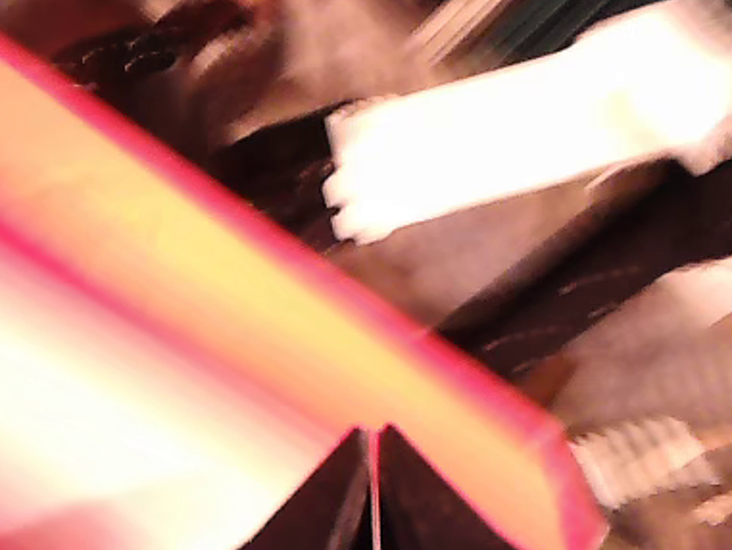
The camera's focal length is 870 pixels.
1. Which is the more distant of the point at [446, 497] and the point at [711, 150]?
The more distant is the point at [711, 150].
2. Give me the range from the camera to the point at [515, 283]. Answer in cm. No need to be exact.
It's about 58 centimeters away.
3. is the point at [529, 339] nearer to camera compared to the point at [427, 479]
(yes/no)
no
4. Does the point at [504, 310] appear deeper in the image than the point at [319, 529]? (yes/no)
yes
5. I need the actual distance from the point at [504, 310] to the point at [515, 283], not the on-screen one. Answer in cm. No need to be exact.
About 2 centimeters, straight-line.
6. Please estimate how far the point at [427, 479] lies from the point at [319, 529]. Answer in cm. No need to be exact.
It's about 2 centimeters.
